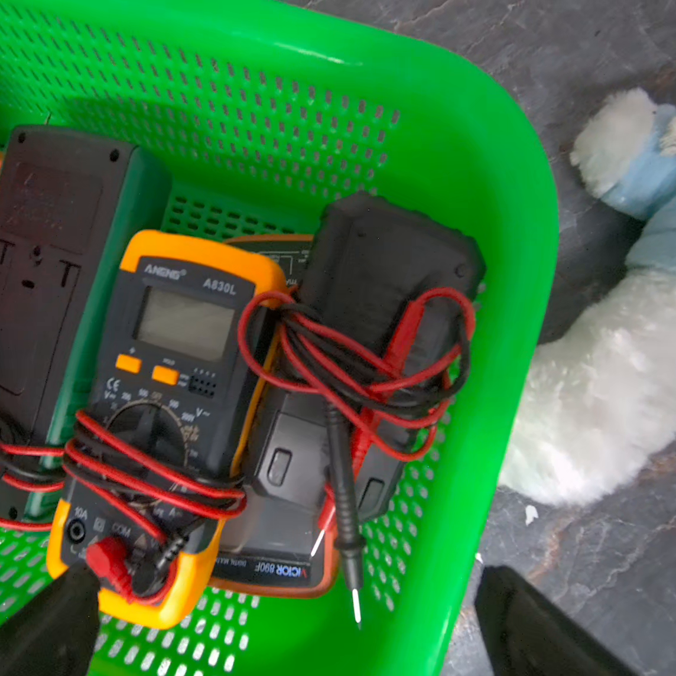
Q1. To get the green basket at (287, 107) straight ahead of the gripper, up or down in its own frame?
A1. up

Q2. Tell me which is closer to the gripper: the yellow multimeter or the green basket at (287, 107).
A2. yellow multimeter

